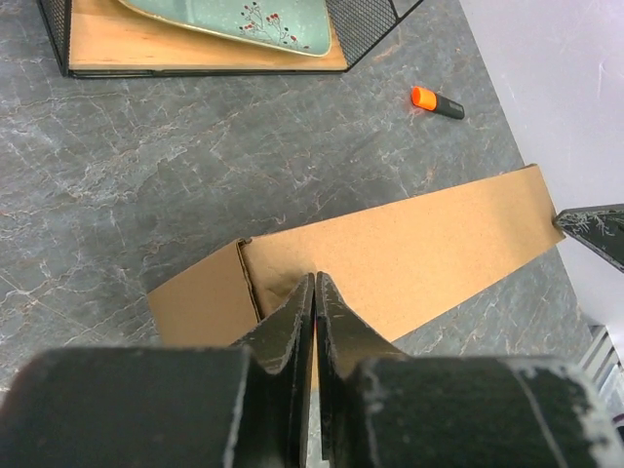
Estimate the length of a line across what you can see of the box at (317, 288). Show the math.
Actual size ≈ 29.8 cm
Opposite edges: (159, 328), (556, 229)
Apparent size = √((556 − 159)² + (328 − 229)²) = 409 px
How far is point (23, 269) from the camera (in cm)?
24.8
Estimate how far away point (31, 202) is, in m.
0.258
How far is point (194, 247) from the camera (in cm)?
31.4
